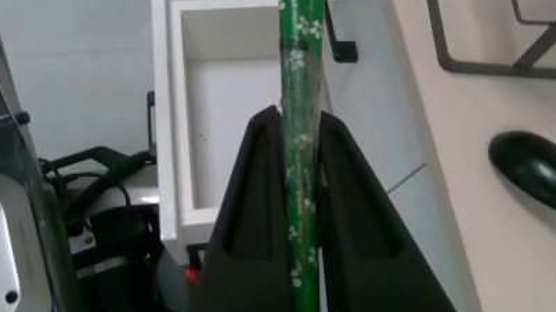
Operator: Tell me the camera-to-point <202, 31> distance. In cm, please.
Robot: around 68.0 cm
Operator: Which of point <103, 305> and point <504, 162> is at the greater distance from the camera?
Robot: point <103, 305>
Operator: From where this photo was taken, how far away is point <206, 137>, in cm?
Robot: around 71.1 cm
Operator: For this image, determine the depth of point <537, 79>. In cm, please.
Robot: around 30.2 cm
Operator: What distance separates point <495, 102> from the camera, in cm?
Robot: around 29.1 cm
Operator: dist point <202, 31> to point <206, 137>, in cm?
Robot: around 16.6 cm
